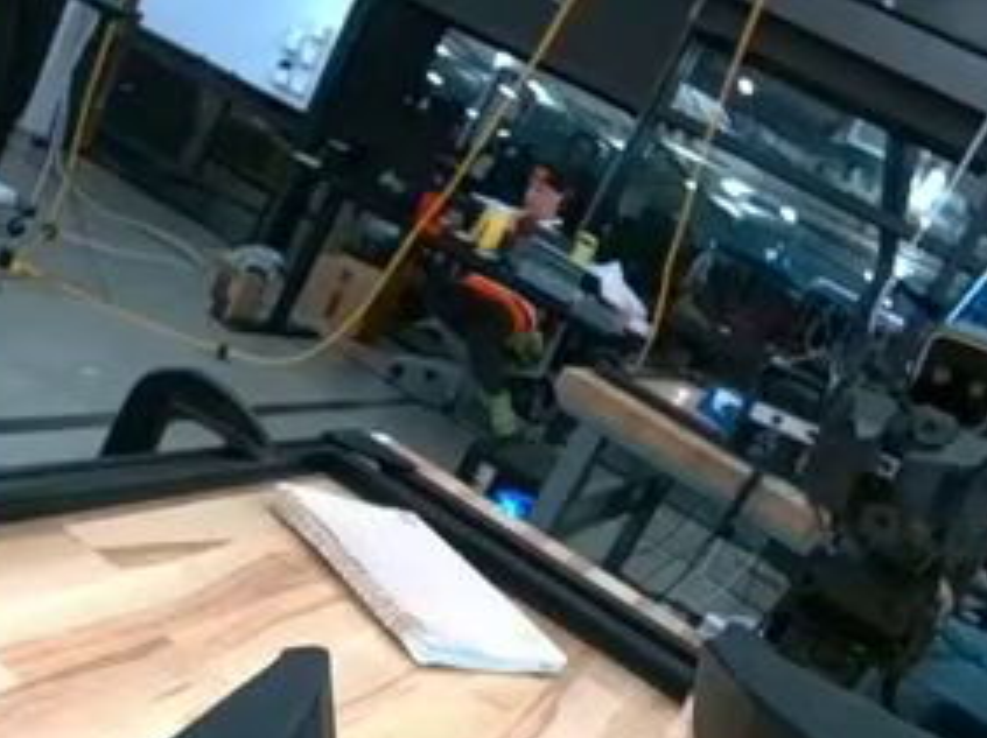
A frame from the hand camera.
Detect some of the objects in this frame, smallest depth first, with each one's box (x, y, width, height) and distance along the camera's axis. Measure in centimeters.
1. office chair: [98, 367, 175, 95]; 74.0 cm
2. cardboard box: [294, 252, 126, 91]; 495.5 cm

